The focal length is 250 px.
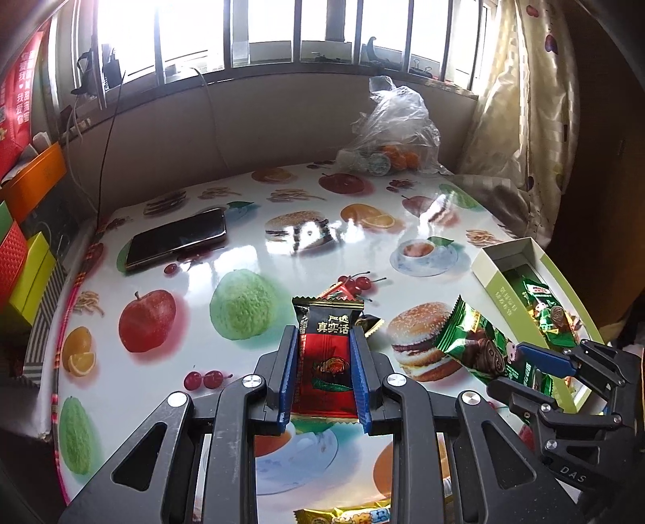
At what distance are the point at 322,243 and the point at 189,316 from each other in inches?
7.18

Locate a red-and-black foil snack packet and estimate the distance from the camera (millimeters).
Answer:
(327,365), 106 millimeters

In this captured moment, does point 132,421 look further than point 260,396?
Yes

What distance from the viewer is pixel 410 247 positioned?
1.032ft

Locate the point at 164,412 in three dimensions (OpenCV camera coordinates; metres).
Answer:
(-0.049, 0.044, 0.057)

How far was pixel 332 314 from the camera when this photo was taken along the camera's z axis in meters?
0.122

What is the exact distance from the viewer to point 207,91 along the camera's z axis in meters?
0.345

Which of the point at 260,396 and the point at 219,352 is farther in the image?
the point at 219,352

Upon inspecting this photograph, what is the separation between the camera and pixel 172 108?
0.335 m

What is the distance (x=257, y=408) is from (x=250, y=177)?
1.462ft

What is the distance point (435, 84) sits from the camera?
47.5 cm

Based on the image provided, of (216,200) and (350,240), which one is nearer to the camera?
(350,240)

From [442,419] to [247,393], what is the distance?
6.4cm

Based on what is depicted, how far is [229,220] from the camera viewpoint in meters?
0.344

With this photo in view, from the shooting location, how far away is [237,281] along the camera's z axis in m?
0.266

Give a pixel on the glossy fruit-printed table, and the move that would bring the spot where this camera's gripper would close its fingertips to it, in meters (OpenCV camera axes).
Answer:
(250, 258), offset (-0.085, -0.050, 0.161)

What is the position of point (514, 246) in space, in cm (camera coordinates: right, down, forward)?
(29.4, -3.8, 29.0)

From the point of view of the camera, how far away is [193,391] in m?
0.179

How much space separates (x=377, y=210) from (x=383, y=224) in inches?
1.46
